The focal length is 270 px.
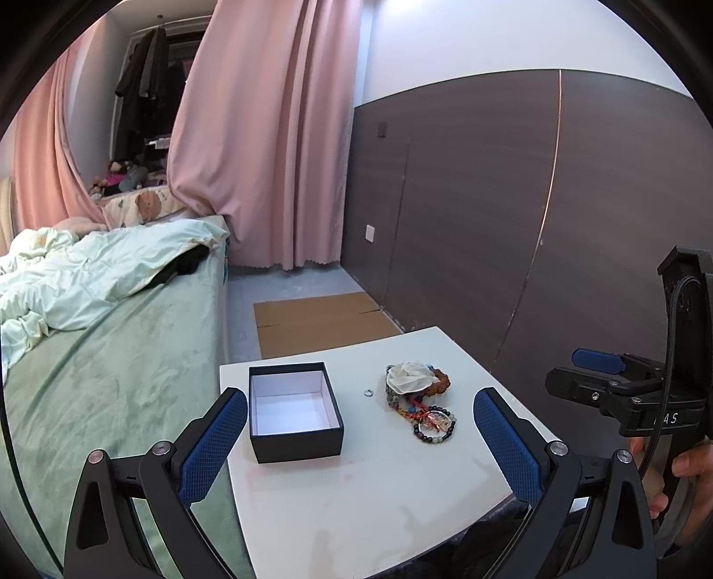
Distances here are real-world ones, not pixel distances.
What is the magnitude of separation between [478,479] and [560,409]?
1.780 ft

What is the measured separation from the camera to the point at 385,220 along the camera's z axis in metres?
1.382

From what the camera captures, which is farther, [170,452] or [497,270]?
[497,270]

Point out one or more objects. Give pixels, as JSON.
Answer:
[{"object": "small silver ring", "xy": [367, 392]}]

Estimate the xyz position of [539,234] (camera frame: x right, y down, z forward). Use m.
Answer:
(0.505, -0.209, 0.626)

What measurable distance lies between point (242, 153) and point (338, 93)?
69.8cm

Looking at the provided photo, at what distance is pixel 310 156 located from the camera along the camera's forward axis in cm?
147.1

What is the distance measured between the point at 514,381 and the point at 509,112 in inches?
33.93

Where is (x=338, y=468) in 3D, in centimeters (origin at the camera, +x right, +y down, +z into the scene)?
(-2.4, 18.8, 28.5)

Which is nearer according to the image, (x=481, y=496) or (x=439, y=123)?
(x=481, y=496)

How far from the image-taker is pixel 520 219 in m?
0.676

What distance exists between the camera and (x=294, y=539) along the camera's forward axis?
197mm

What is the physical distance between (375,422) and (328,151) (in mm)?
1626

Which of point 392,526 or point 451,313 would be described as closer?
point 392,526

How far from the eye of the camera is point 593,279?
491 mm

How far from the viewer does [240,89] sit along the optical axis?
1.079m

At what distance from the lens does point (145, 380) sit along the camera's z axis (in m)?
0.342

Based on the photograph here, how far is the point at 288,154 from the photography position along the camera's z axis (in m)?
1.388
